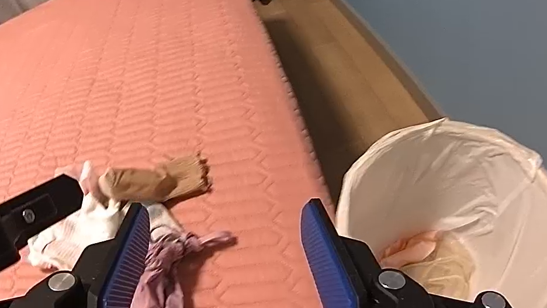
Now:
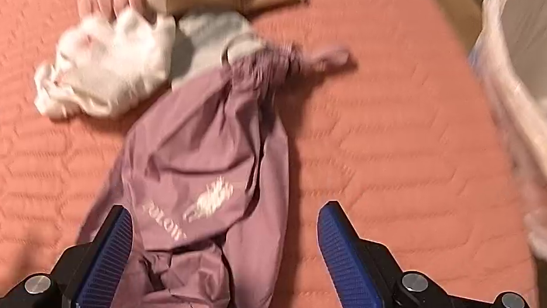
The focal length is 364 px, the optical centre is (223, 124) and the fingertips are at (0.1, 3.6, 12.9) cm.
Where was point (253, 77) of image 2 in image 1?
[157, 261]
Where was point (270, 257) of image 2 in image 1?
out of view
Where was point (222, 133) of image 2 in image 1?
[142, 290]
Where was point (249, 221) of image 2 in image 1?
out of view
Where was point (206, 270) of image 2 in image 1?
out of view
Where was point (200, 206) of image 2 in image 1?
out of view
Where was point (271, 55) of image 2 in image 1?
[170, 245]
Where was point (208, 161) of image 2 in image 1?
[135, 307]
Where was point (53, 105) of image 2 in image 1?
[40, 263]
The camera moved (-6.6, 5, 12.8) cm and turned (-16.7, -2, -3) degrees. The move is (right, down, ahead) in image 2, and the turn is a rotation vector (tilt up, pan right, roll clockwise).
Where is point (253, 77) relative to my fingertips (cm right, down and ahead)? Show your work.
Match in image 1: (157, 261)
Lens distortion: too large to triangulate
Depth: about 19.5 cm
Right of the camera = (x - centre x) * depth / focal length = (253 - 223) * 19.5 / 364 = 1.6 cm
Down from the camera = (y - centre y) * depth / focal length = (77 - 124) * 19.5 / 364 = -2.5 cm
Offset = (right, down, depth) - fingertips = (1.6, -2.5, 19.5) - (0.1, 3.6, 12.9) = (1.5, -6.1, 6.6) cm
If I closed now, would that point be between the fingertips? no
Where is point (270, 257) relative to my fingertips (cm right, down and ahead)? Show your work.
Match in image 1: out of view, so can't triangulate
Depth: about 16.3 cm
Right of the camera: about 2.2 cm
Down from the camera: about 6.3 cm
Offset = (right, down, depth) - fingertips = (2.2, 6.3, 16.3) - (0.1, 3.6, 12.9) = (2.1, 2.7, 3.4) cm
If I closed now, would that point be between the fingertips? no
